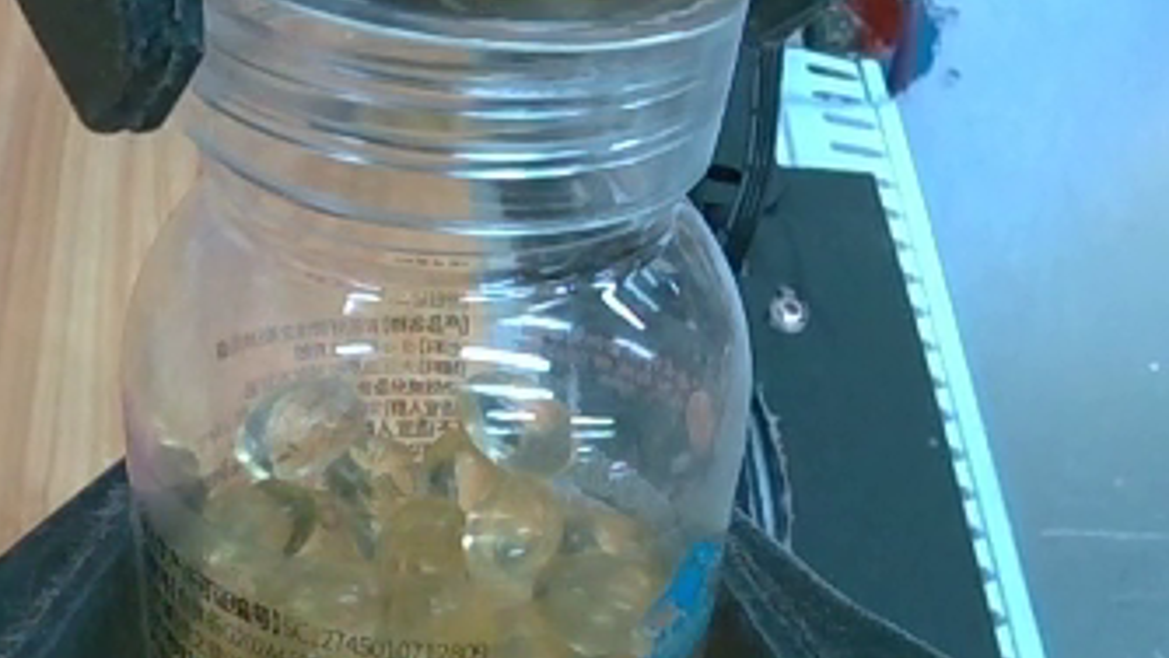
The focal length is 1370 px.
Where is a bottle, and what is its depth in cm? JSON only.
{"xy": [439, 334], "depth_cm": 9.3}
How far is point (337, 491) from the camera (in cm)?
9.6
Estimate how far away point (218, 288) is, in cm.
9.8
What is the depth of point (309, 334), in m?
0.095
